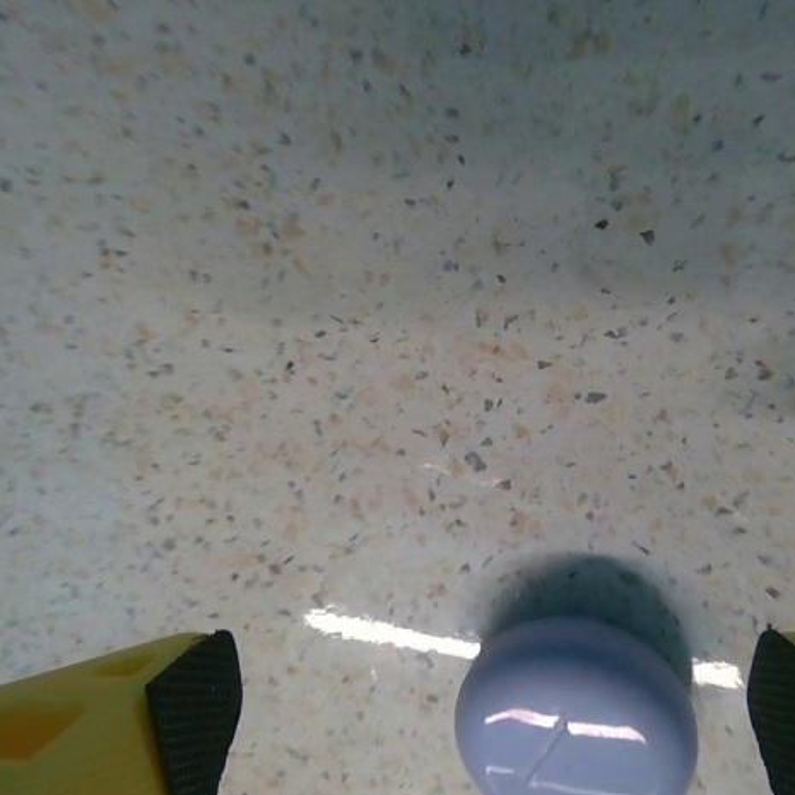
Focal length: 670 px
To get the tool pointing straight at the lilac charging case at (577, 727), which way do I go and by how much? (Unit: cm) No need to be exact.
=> 2 to the right, 4 down
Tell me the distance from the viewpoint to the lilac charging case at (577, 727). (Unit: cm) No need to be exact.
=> 13
